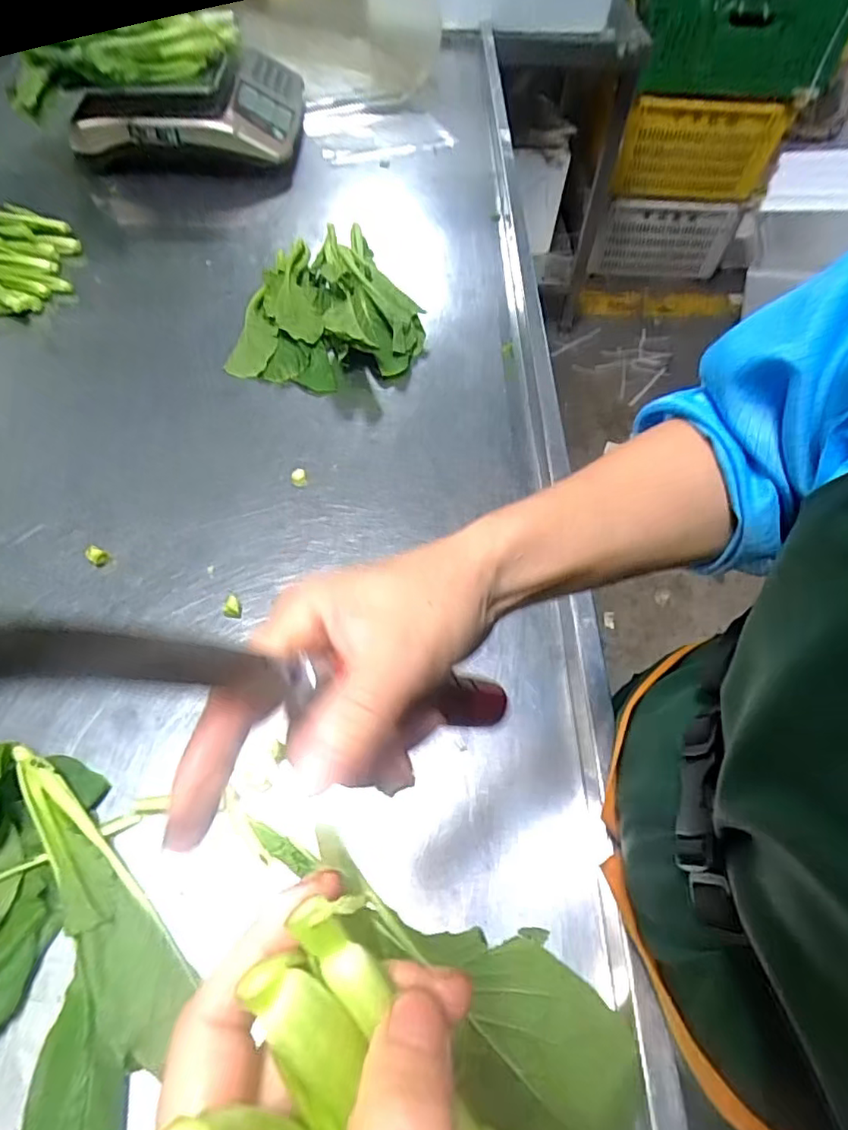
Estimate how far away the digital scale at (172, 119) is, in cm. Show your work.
Opposite edges: (76, 108), (304, 114)
Real size ≈ 40.3 cm
Size in the image = √((304 − 76)² + (114 − 108)²) = 228 px
Focal length ≈ 590 px
Distance = focal length × real size / size in the image = 590 × 40.3 / 228 = 104.3 cm
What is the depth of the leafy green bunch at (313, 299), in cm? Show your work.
Opposite edges: (231, 351), (424, 350)
Real size ≈ 26.0 cm
Size in the image = √((424 − 231)² + (351 − 350)²) = 193 px
Distance = focal length × real size / size in the image = 590 × 26.0 / 193 = 79.5 cm
